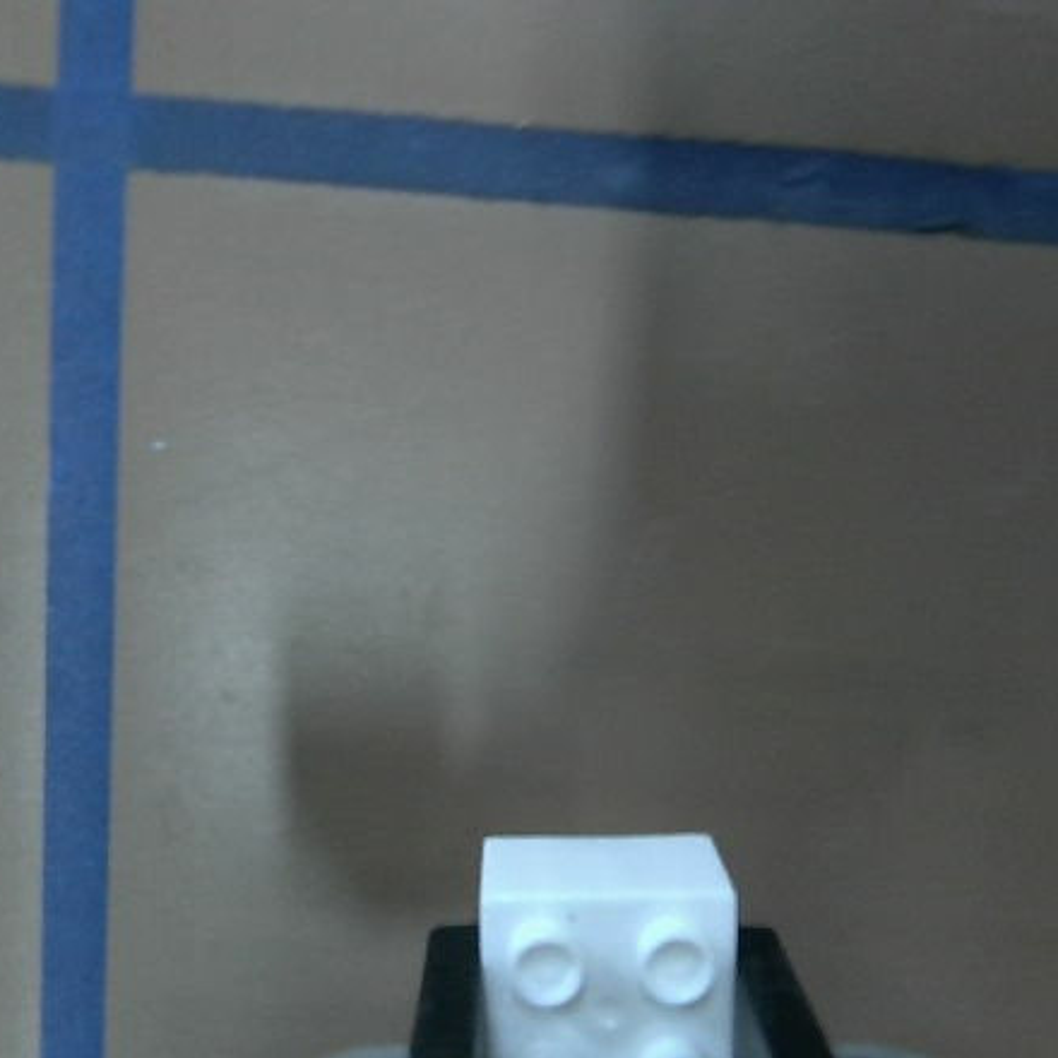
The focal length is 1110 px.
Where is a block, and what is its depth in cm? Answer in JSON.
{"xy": [604, 931], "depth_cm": 13.4}
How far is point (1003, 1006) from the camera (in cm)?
17.7
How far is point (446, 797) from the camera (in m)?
0.17
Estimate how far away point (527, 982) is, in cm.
13.3
